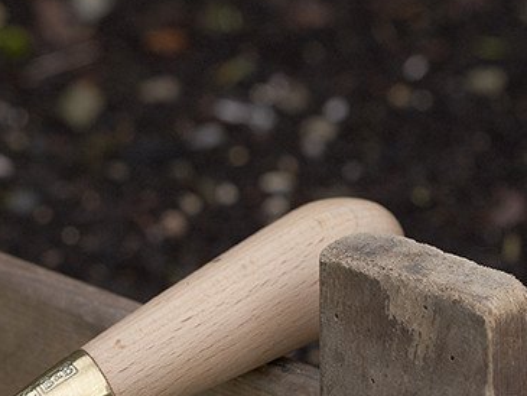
Prompt: The wooden handle at 231,310 — how wide is it in reality in cm?
Response: ~3.0 centimeters

Prompt: Let me know the depth of the wooden handle at 231,310. Give it in cm.
Response: ~91.3 centimeters

